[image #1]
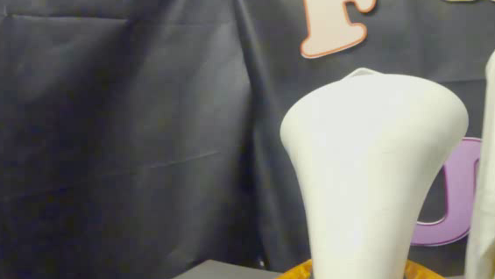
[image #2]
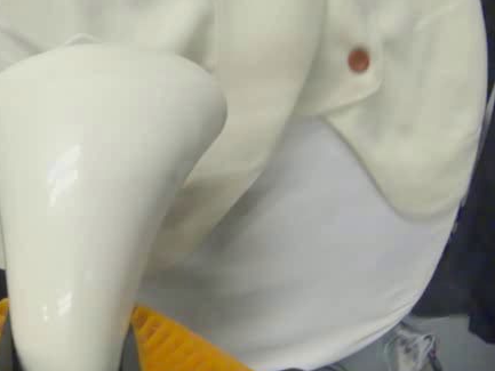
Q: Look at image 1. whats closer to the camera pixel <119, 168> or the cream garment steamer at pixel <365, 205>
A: the cream garment steamer at pixel <365, 205>
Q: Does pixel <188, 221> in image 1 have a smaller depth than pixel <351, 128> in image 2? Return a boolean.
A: false
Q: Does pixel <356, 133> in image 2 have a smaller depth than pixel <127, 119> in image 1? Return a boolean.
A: true
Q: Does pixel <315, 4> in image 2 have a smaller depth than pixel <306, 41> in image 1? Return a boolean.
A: true
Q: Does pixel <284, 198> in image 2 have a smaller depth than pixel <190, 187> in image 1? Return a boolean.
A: true
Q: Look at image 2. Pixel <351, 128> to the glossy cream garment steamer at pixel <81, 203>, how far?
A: 0.155 meters
